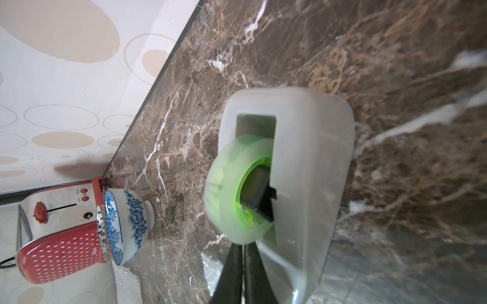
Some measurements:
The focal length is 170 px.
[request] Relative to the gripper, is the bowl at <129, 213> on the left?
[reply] Yep.
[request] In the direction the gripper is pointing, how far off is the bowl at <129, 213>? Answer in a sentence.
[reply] Looking down the gripper's axis, the fingertips are behind the bowl at <129, 213> by 12.4 centimetres.
